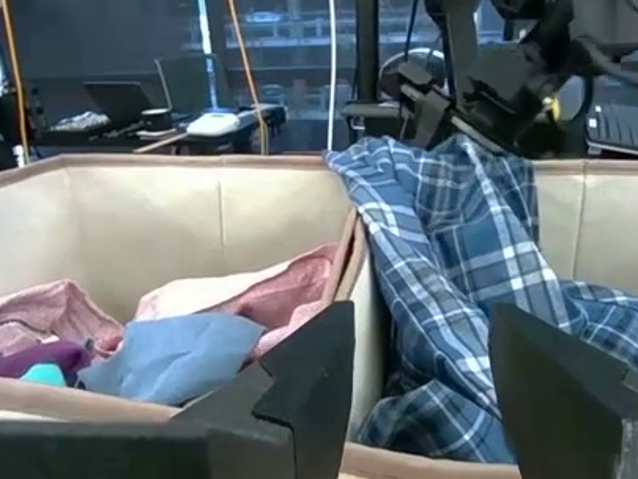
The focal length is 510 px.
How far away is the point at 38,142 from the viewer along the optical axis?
6.947 feet

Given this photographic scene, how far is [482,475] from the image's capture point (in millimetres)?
124

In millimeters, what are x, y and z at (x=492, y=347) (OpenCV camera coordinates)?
(34, 21, 97)

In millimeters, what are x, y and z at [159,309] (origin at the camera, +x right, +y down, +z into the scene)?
(-104, 46, 347)

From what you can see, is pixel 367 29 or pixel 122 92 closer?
pixel 367 29

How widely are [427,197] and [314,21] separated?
2.980 m

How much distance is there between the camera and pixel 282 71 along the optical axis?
312.8 cm

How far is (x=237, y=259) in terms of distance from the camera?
454 mm

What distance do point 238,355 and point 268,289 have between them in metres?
0.080

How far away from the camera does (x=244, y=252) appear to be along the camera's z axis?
0.450m

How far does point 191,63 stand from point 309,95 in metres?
0.717

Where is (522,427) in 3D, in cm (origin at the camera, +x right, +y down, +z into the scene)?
(3.4, 3.2, 8.3)

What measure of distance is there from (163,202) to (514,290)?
0.311 meters

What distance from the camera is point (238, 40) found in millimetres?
3066

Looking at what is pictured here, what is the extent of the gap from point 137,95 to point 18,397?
2.263 m

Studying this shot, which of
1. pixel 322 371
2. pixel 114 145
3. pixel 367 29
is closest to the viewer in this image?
pixel 322 371

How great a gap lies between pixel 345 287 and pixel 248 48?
10.405ft

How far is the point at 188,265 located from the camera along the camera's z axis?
0.465 meters

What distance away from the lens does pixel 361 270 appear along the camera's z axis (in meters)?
0.231

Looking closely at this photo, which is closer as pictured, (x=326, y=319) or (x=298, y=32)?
(x=326, y=319)

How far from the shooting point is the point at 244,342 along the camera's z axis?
0.949 feet

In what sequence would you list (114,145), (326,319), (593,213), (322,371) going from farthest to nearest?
(114,145)
(593,213)
(326,319)
(322,371)

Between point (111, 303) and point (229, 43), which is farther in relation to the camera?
point (229, 43)
